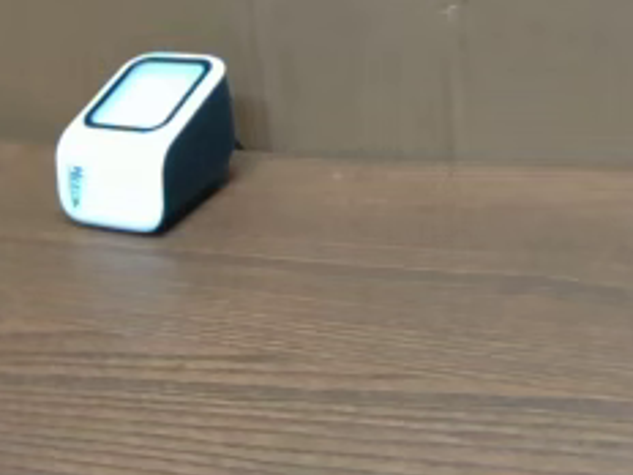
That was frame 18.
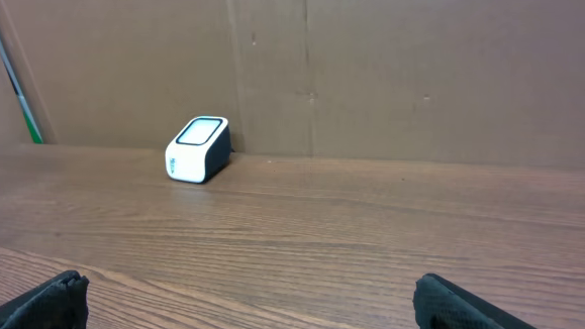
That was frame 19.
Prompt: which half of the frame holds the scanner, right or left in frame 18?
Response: left

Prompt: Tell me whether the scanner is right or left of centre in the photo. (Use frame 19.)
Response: left

